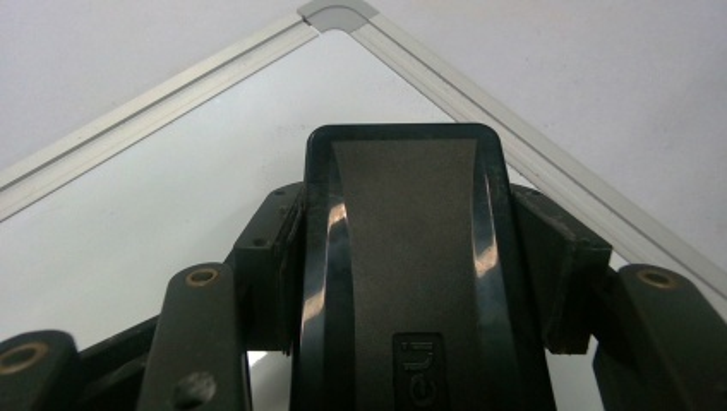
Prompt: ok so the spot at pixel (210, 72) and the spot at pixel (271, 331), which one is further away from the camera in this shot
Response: The spot at pixel (210, 72)

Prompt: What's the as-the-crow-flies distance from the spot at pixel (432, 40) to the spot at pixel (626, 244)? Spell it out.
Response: Twelve centimetres

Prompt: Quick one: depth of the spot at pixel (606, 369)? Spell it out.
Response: Six centimetres

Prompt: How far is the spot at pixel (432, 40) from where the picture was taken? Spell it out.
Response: Seventeen centimetres

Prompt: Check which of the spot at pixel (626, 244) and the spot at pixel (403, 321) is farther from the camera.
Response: The spot at pixel (626, 244)

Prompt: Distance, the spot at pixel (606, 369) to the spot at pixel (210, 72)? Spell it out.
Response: Sixteen centimetres

